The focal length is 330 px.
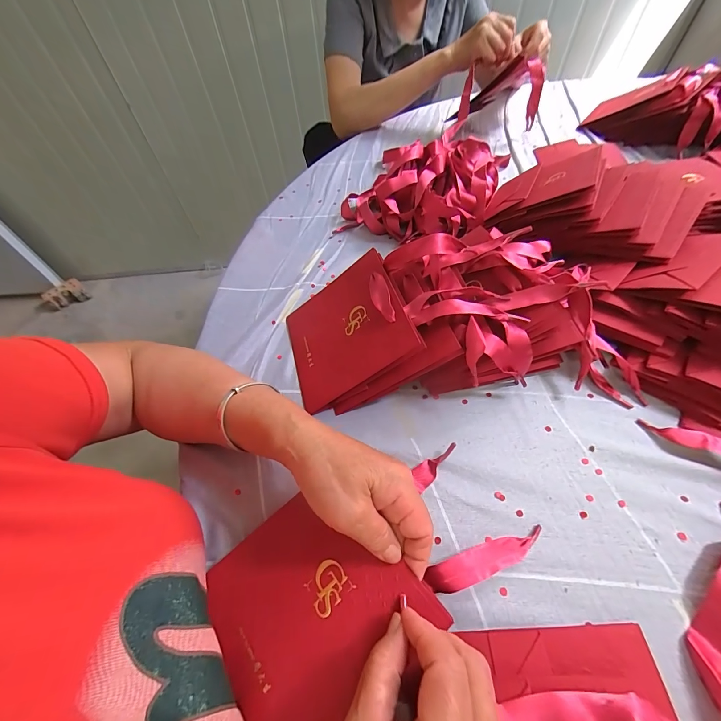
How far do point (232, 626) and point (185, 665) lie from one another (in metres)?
0.05

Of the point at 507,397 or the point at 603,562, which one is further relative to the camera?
the point at 507,397

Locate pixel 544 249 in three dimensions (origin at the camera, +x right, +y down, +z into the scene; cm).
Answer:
(20.2, -12.1, 35.9)

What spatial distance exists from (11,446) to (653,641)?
43.1cm

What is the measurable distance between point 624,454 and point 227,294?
1.556ft

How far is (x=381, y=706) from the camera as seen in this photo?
16.4cm

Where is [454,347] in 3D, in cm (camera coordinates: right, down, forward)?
(8.3, -1.1, 29.1)

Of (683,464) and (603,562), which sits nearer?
(603,562)

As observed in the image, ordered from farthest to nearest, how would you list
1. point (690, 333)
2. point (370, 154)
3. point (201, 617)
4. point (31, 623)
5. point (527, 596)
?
1. point (370, 154)
2. point (690, 333)
3. point (527, 596)
4. point (201, 617)
5. point (31, 623)

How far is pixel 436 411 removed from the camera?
32.9 cm

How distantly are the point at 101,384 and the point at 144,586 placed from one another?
151mm

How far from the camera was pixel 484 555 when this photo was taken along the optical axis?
24.2 cm

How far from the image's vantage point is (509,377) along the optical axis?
33.9 cm

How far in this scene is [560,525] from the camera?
10.51 inches

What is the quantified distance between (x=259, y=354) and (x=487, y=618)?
32.1cm

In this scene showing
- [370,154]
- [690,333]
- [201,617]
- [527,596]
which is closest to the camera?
[201,617]

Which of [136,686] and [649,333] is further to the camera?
[649,333]

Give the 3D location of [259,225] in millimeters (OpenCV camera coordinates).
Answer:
(-163, -217, 525)

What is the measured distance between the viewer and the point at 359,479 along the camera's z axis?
8.01 inches

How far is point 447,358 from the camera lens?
294mm

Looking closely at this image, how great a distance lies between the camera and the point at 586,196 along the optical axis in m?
0.38

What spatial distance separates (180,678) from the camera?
0.18 m

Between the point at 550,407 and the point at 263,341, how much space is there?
0.32 meters
